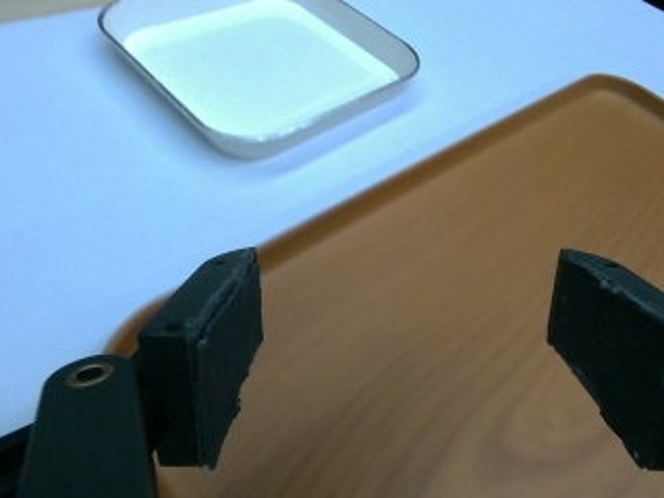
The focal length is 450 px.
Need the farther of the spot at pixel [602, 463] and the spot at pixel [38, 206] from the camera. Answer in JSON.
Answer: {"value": "spot at pixel [38, 206]"}
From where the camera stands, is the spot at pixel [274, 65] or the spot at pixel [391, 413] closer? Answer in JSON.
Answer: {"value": "spot at pixel [391, 413]"}
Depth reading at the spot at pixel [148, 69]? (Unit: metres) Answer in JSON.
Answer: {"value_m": 0.279}
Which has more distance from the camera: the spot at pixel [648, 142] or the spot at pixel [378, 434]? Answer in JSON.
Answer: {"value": "spot at pixel [648, 142]"}
